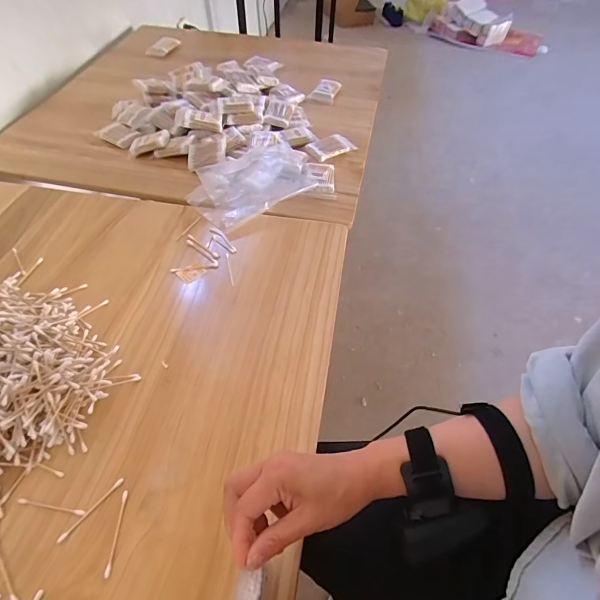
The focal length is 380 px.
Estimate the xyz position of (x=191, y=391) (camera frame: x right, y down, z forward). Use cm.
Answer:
(-13.2, 11.2, 46.3)

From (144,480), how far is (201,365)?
0.464 ft

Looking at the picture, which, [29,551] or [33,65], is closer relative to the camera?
[29,551]

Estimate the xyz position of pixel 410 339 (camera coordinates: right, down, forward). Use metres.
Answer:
(0.335, 0.120, 1.155)

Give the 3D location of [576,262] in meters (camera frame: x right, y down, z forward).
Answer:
(1.101, -0.150, 1.513)

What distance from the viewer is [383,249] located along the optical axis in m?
1.39

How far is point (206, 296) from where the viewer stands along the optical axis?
55.7 centimetres

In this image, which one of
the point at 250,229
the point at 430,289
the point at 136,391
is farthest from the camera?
the point at 430,289

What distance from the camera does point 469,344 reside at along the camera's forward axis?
113.6cm

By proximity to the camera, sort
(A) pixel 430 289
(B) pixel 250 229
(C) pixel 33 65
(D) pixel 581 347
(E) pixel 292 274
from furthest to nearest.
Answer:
(A) pixel 430 289 → (C) pixel 33 65 → (B) pixel 250 229 → (E) pixel 292 274 → (D) pixel 581 347

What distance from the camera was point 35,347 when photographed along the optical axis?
1.431 feet

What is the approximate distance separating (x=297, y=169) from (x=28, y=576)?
672 millimetres

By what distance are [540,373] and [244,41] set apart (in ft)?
4.55

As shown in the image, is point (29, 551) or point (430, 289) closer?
point (29, 551)

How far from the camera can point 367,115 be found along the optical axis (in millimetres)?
914

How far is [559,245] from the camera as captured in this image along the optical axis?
1567mm

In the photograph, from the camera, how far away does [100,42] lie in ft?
3.73

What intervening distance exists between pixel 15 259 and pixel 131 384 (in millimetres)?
326

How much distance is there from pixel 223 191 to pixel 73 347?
355 millimetres

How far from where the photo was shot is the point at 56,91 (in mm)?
993

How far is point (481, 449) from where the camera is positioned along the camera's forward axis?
1.012ft

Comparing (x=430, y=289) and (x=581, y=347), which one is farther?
(x=430, y=289)

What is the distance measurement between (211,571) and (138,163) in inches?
28.21
